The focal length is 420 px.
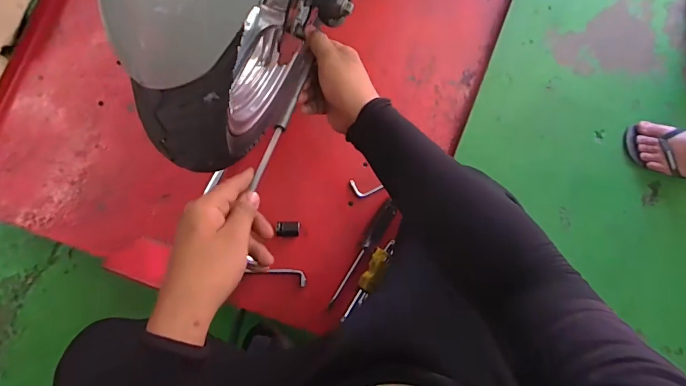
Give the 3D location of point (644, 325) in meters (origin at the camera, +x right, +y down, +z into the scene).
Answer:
(0.746, 0.328, 1.058)

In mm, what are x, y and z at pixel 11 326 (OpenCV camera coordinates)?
(-598, 240, 759)

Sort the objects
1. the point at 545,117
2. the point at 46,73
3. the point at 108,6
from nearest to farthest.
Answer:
1. the point at 108,6
2. the point at 46,73
3. the point at 545,117

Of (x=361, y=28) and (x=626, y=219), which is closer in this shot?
(x=361, y=28)

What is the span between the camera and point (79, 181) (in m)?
0.682

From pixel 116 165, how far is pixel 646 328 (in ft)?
4.060

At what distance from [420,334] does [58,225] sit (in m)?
0.579

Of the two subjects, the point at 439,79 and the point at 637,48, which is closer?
the point at 439,79

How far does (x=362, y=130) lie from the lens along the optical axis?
0.469m

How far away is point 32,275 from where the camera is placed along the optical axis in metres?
0.771

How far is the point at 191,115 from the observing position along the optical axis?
0.354m

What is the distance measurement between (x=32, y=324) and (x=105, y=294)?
0.414ft

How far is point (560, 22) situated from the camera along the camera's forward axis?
98.1 cm

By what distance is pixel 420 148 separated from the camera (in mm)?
437

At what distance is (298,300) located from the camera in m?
0.706

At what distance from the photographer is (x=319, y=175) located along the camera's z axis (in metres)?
0.742

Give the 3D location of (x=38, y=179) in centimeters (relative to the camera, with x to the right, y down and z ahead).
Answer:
(-48.3, -2.1, 66.7)

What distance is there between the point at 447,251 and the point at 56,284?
2.446ft

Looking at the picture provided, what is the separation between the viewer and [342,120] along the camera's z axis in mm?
478

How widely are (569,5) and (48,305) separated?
1263mm

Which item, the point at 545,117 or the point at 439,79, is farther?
the point at 545,117

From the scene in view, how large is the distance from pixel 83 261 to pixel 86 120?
28.7 cm

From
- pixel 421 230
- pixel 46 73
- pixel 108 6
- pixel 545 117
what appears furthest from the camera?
pixel 545 117
